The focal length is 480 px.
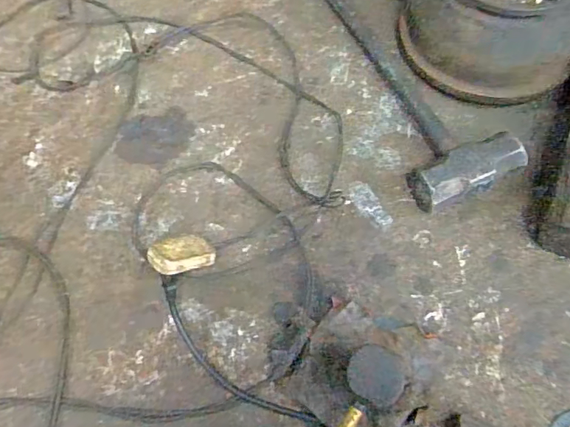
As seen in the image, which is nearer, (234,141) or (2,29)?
(234,141)

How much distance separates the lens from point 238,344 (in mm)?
696

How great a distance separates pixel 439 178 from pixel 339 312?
24.8cm

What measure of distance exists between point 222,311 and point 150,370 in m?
0.125

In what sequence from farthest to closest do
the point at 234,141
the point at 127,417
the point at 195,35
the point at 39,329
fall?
the point at 195,35, the point at 234,141, the point at 39,329, the point at 127,417

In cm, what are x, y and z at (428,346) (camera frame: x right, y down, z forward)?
(20.1, 18.6, 65.7)

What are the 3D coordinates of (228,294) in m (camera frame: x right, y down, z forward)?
(-0.081, 0.120, 0.721)

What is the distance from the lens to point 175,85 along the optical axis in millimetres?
916

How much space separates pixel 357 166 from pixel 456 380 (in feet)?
1.193

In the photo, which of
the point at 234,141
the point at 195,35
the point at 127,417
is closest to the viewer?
the point at 127,417

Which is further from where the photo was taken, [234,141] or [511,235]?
[234,141]

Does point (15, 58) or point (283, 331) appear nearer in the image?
point (283, 331)

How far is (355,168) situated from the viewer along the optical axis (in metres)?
0.797

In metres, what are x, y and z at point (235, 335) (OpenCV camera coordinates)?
(-0.069, 0.176, 0.701)

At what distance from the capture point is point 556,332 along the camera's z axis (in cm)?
66.2

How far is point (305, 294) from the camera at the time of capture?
27.60 inches

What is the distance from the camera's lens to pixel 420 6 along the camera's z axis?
0.836 metres

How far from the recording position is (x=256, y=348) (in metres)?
0.690

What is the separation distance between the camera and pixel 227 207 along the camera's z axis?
2.617 ft

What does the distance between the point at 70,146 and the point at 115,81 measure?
0.524 feet

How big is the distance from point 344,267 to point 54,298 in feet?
1.426

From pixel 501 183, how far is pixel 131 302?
591 mm

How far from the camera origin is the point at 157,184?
0.817 m
